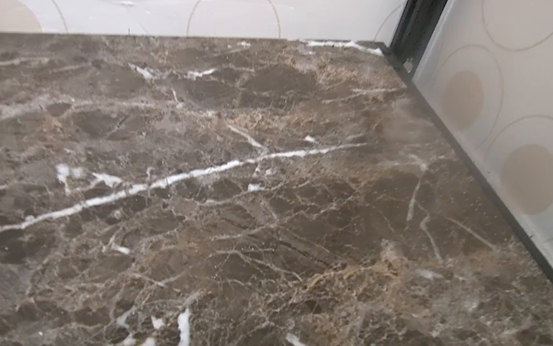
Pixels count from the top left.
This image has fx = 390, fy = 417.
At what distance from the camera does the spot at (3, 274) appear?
Close to 19.1 centimeters.
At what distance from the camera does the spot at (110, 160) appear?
Close to 26.1 centimeters.
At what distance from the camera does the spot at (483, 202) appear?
Close to 29.8 centimeters.
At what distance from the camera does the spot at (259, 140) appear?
Close to 30.4 centimeters.
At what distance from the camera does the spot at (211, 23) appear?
Close to 43.5 centimeters.
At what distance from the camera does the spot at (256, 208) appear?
Close to 25.4 centimeters.
